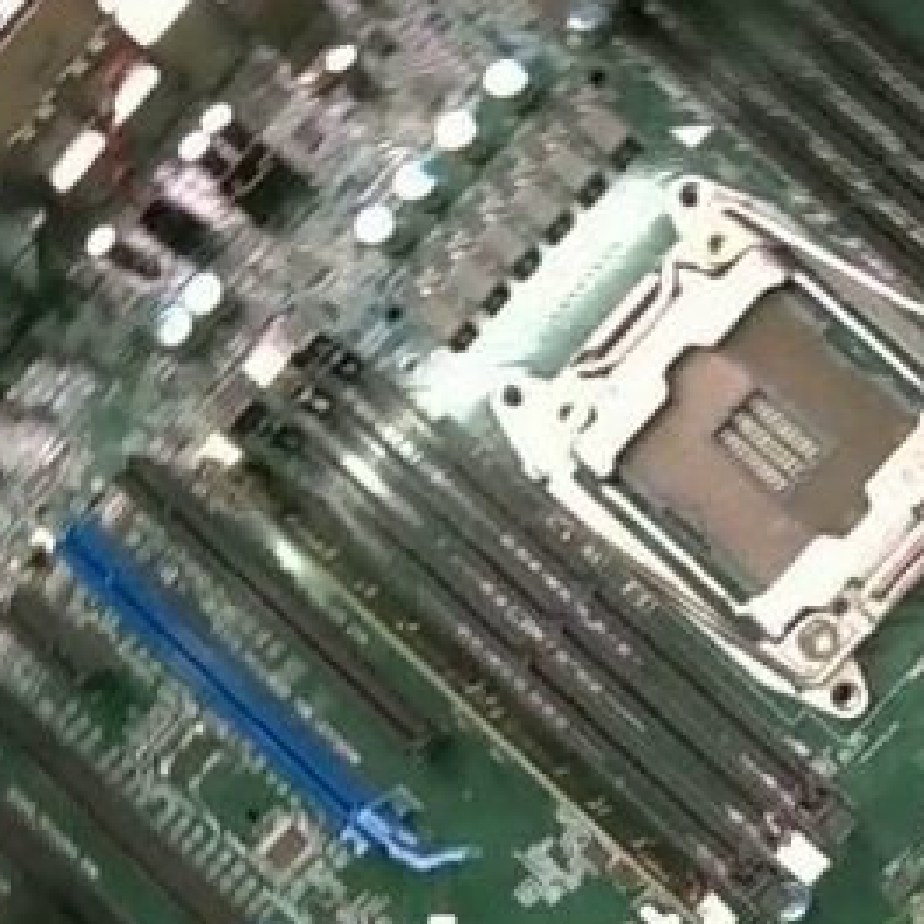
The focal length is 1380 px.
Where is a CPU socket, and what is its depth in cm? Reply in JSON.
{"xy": [771, 432], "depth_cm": 28.9}
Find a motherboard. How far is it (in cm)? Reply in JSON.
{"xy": [600, 537], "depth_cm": 29.3}
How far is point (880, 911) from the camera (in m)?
0.289
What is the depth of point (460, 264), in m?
0.291
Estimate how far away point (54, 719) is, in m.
0.311
